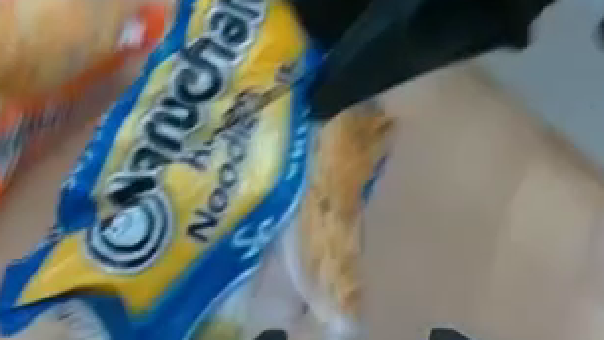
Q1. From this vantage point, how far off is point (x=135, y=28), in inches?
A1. 11.1 in

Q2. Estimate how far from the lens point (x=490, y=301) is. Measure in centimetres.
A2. 29.7 cm

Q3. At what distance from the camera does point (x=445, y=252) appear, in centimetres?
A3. 30.7 cm

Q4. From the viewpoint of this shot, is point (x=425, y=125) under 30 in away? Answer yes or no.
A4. Yes

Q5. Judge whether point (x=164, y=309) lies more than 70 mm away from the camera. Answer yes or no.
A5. Yes

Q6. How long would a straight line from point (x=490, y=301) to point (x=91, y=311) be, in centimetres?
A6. 20.1 cm

